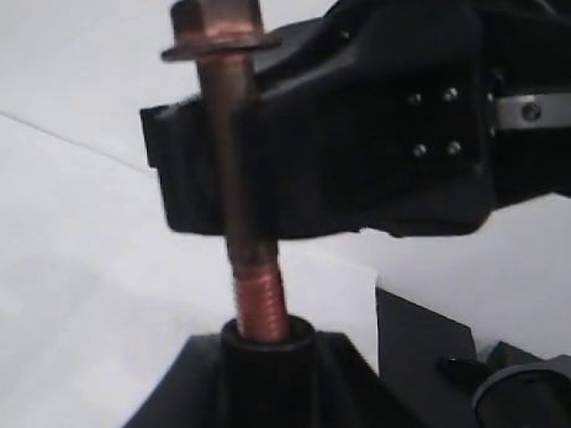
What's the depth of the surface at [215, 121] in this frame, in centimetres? 9.5
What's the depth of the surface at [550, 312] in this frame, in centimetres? 66.0
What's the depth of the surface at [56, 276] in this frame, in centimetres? 53.8
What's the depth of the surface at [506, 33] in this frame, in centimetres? 13.7
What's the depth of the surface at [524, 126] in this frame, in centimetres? 13.8
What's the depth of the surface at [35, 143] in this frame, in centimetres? 69.4
